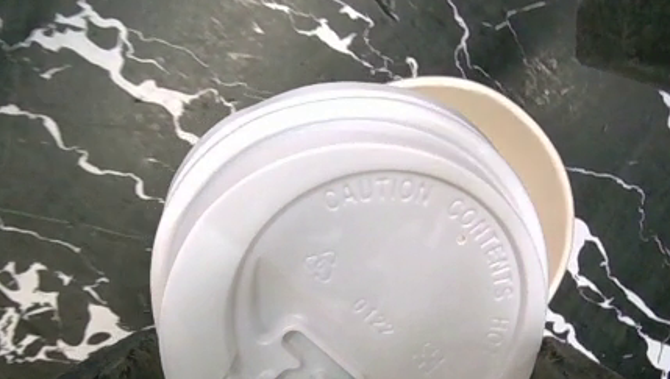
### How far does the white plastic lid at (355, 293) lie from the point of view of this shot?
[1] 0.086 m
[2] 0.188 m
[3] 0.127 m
3

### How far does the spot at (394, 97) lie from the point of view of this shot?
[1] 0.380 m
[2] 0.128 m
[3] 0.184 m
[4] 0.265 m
2

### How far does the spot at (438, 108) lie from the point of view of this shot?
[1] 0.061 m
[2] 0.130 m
2

